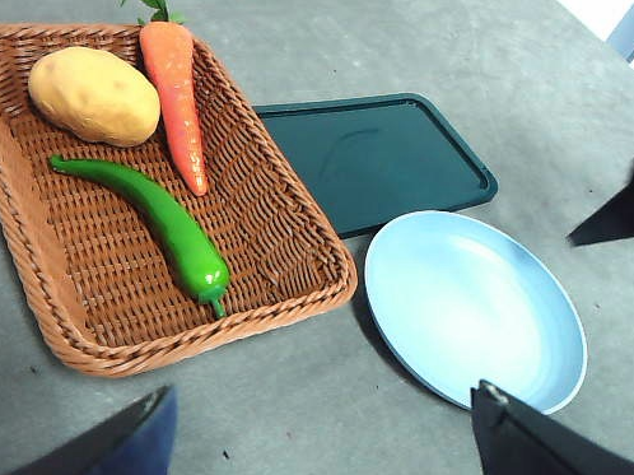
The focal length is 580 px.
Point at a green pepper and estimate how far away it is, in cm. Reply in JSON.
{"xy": [157, 217], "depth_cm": 40.1}
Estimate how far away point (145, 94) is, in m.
0.435
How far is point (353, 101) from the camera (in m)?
0.616
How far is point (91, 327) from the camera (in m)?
0.357
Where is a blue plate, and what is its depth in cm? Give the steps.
Location: (520, 361)
Edges: (384, 226), (564, 407)
Apparent size = sqrt((564 - 384)^2 + (407 - 226)^2) = 255 px
True size: about 20.0 cm
Distance = focal length * true size / apparent size = 580 * 20.0 / 255 = 45.5 cm
